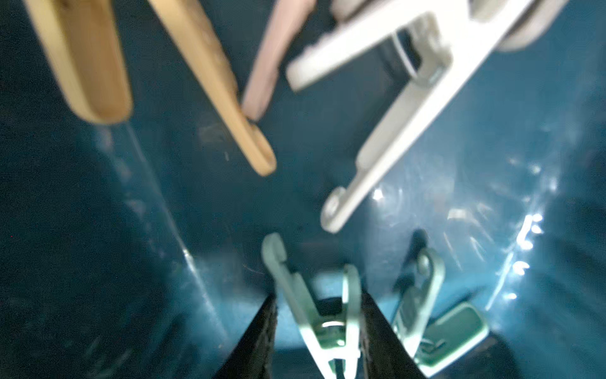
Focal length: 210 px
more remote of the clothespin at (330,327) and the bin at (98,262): The clothespin.
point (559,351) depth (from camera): 8.0 cm.
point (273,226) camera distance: 7.2 cm.
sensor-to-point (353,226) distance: 7.3 cm.
